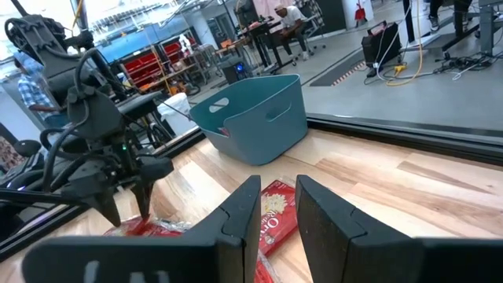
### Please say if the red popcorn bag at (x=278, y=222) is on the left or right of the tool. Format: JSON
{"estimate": "right"}

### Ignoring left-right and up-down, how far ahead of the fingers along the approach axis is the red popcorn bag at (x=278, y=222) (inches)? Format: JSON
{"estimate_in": 6.5}

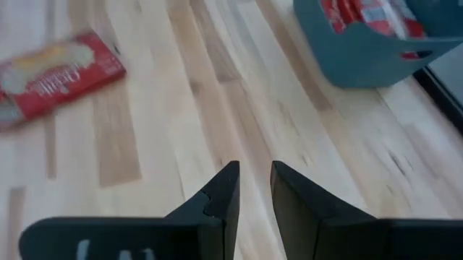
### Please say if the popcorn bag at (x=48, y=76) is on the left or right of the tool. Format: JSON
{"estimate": "left"}

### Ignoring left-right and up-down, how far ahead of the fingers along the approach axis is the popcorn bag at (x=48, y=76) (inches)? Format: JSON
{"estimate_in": 8.5}

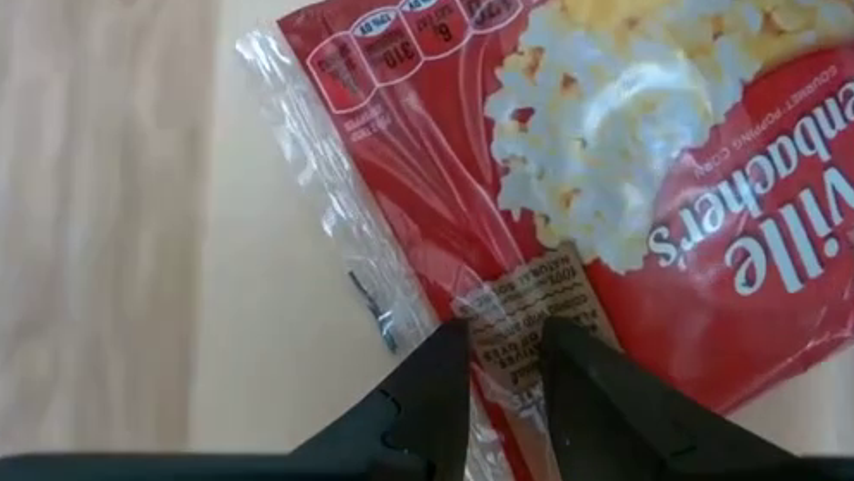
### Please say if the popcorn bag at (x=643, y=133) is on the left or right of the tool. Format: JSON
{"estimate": "right"}

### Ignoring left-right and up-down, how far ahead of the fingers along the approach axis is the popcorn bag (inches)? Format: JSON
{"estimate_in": 0.5}

